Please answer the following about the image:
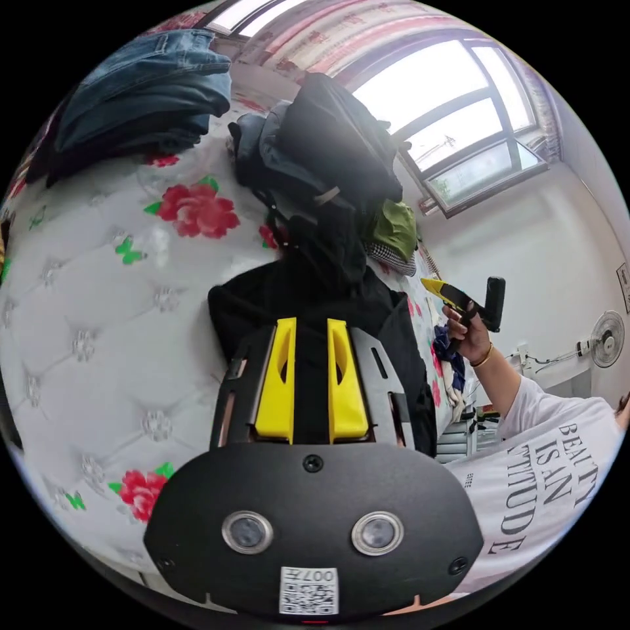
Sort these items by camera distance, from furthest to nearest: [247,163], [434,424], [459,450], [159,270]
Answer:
[459,450] → [434,424] → [247,163] → [159,270]

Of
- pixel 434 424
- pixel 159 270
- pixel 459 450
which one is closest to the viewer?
pixel 159 270

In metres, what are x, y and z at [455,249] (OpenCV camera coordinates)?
(1.484, -0.763, 1.556)

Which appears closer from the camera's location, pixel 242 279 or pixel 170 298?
pixel 170 298

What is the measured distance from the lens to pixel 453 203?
4.231ft

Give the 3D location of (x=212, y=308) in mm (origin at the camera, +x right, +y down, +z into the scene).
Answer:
(-119, -14, 190)

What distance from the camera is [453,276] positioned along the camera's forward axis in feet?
5.22

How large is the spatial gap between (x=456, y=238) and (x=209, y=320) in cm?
229.0

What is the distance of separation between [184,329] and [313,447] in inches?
8.42

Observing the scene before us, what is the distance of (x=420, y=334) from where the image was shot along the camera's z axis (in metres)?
0.74

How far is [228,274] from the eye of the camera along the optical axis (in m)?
0.25

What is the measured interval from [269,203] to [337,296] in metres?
0.25

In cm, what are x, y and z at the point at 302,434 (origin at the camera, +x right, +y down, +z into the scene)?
(-1.8, 14.8, 21.3)

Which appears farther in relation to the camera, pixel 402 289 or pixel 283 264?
pixel 402 289

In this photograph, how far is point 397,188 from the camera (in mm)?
371

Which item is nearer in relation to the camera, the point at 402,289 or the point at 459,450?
the point at 402,289

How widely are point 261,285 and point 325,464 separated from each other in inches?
9.92

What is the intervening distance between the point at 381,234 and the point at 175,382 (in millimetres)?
632

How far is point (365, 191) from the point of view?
15.47 inches

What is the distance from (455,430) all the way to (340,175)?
2015 mm

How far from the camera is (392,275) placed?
719 mm

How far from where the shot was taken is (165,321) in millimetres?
176

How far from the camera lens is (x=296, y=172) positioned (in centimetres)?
32.1
